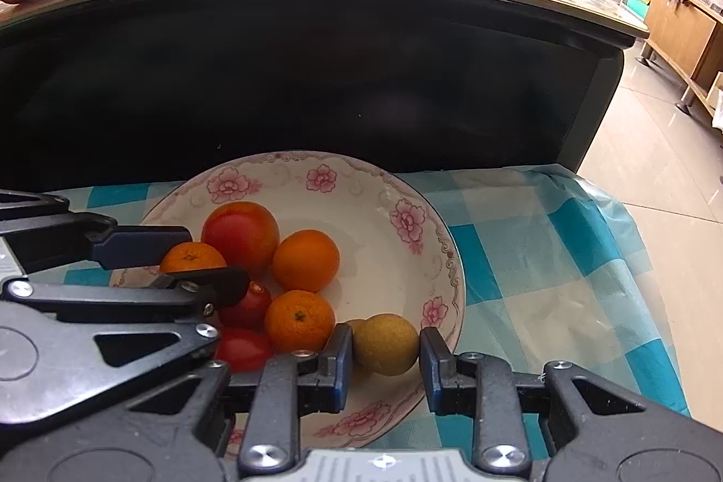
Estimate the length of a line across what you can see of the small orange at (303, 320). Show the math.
Actual size ~ 3.3 cm
Edges: (264, 320), (335, 321)
Size in pixels = sqrt((335 - 264)**2 + (321 - 320)**2) = 71 px
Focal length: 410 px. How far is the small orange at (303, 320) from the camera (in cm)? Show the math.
Distance = focal length * actual size / size in pixels = 410 * 3.3 / 71 = 19.1 cm
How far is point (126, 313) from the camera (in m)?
0.100
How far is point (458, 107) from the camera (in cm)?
25.0
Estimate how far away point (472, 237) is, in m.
0.251
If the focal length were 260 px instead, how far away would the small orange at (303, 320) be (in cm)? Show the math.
Distance = focal length * actual size / size in pixels = 260 * 3.3 / 71 = 12.1 cm
